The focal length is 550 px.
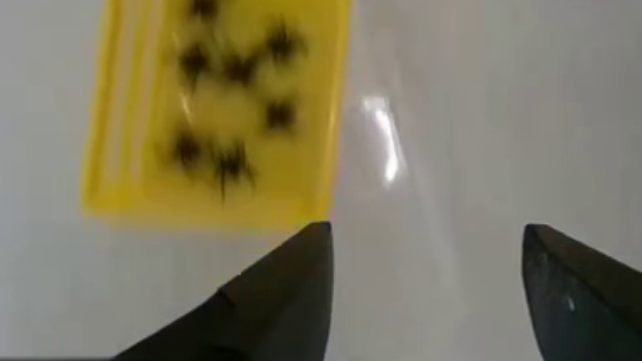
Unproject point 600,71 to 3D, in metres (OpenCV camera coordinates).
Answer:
(0.176, -0.068, 0.323)

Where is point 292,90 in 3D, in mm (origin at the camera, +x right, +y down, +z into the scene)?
(-16, -52, 315)

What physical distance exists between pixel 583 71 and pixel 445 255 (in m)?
0.144

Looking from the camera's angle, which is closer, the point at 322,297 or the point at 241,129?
the point at 322,297

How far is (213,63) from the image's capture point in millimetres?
314

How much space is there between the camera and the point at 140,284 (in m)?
0.316

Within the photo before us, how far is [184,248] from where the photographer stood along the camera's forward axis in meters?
0.317

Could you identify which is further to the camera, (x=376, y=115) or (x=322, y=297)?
(x=376, y=115)

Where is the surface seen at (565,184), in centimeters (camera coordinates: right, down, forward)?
(15.1, 0.3, 32.3)

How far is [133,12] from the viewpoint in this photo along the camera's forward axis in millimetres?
282

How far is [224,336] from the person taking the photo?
6.5 centimetres

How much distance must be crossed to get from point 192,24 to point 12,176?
12.8 cm

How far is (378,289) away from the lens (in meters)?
0.320

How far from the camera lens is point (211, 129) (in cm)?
31.4

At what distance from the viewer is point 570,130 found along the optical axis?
1.059ft

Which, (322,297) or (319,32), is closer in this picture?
(322,297)

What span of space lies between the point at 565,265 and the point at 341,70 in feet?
0.640

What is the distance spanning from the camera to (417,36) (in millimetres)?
321

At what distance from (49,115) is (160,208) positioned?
0.099m

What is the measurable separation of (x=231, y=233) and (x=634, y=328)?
268mm

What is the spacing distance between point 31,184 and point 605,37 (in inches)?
13.75
